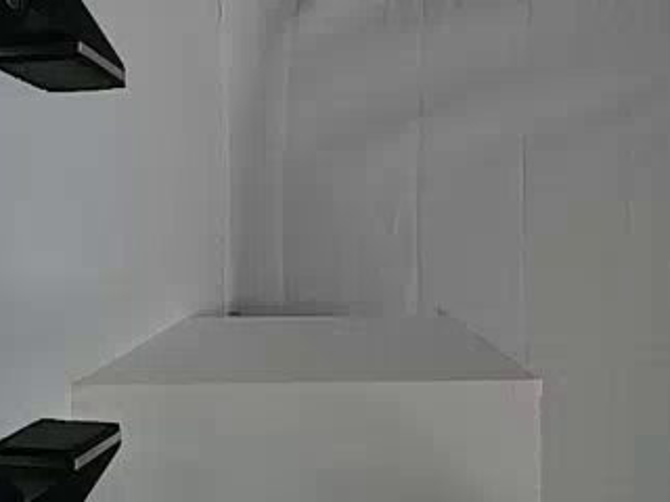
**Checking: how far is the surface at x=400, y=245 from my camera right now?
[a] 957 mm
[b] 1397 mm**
a

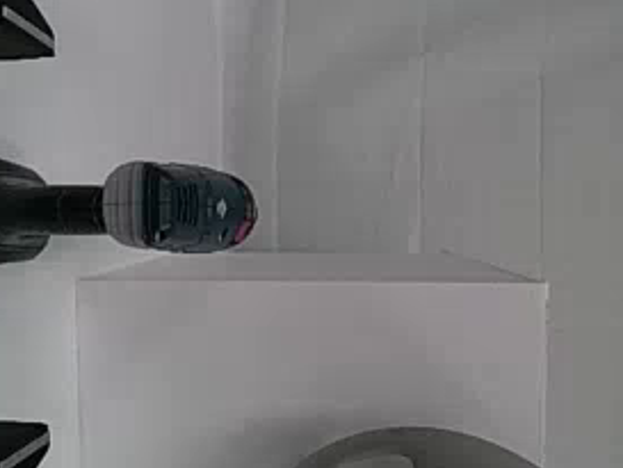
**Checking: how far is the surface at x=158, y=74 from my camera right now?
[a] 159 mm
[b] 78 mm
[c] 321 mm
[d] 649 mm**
d

